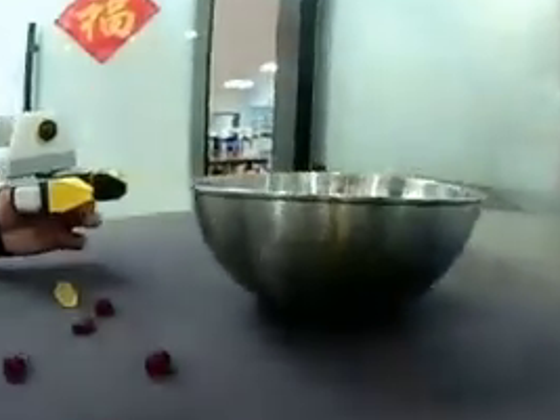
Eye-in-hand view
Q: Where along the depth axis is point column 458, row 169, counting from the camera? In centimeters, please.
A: 63.6 centimeters
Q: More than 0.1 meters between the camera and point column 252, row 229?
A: Yes
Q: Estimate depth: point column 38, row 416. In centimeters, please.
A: 16.5 centimeters
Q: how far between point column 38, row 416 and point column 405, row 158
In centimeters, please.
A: 68.6 centimeters
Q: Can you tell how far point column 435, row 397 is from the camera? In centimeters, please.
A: 18.5 centimeters
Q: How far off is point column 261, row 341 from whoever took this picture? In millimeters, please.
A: 251 millimeters
